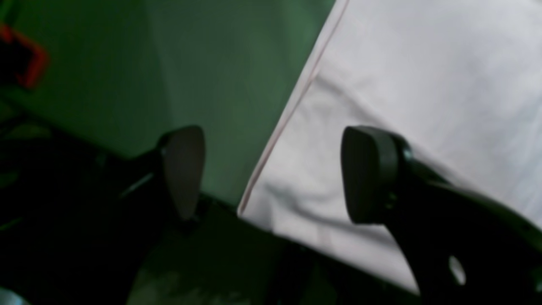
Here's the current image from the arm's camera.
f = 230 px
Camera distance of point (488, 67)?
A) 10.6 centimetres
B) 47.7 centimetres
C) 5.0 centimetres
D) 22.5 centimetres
D)
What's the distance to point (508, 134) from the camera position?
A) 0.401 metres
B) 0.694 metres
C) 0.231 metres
C)
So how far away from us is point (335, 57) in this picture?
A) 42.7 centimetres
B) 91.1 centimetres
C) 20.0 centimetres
C)
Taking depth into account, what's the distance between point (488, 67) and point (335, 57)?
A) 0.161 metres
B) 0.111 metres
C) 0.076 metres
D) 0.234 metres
A)
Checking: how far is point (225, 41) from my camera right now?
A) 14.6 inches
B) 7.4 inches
B)
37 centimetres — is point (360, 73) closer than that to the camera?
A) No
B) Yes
B)
